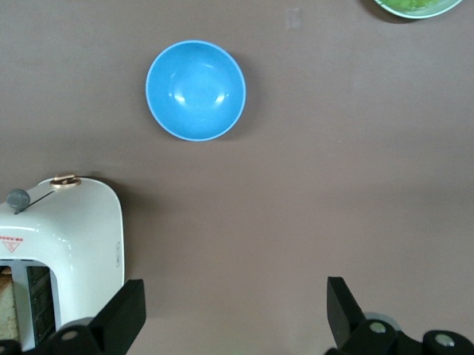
> If I wanted my jaws lined up with the blue bowl @ (195, 89), how far would I slide sideways? Answer in millimeters. No need to be exact.
left 83 mm
> How far in front of the end effector tip, along its axis, is the blue bowl @ (195, 89)? Answer in millimeters. No need to be exact.
315 mm
> Up or down, and how much, to bring the fingers in line with the blue bowl @ (195, 89) in the wrist camera picture? Answer in millimeters. No need to be exact.
up 154 mm
